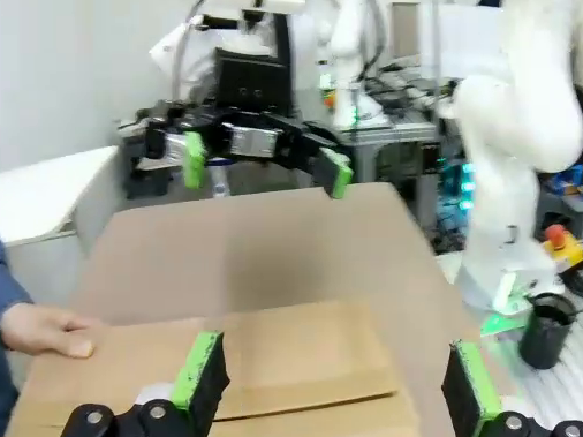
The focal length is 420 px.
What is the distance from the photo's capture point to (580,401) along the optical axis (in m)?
0.478

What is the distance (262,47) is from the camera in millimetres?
329

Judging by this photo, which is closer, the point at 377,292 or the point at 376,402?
the point at 376,402

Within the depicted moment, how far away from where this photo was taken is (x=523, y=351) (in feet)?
1.911

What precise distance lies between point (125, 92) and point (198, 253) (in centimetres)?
267.3

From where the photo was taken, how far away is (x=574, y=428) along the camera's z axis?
0.079 m

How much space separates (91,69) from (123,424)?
3104 mm

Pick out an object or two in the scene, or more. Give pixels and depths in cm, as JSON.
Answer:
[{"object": "box", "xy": [292, 364], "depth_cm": 33.1}]

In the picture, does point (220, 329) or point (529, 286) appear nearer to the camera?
point (220, 329)

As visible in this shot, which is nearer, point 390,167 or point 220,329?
point 220,329

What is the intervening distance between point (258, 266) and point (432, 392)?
0.331 metres

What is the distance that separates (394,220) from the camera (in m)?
0.719

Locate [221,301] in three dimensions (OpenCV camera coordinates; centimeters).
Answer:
(-9.9, 11.6, 57.7)

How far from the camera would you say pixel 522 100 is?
0.509 meters

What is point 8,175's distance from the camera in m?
1.274

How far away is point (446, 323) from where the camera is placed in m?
0.493

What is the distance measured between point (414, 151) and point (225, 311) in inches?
53.17

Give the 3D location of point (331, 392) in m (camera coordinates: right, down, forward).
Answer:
(0.030, 0.134, 0.303)
